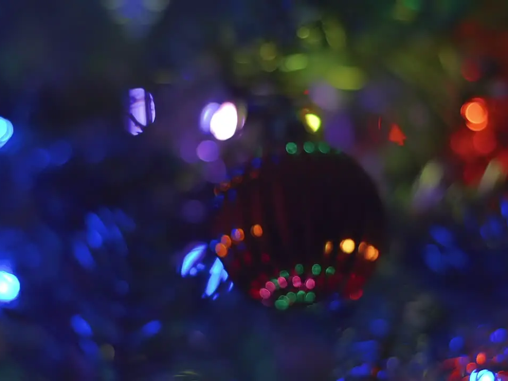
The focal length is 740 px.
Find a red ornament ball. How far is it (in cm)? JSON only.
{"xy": [300, 226], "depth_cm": 26.4}
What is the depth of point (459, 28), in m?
0.311
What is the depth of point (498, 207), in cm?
31.1
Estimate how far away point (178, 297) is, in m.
0.306
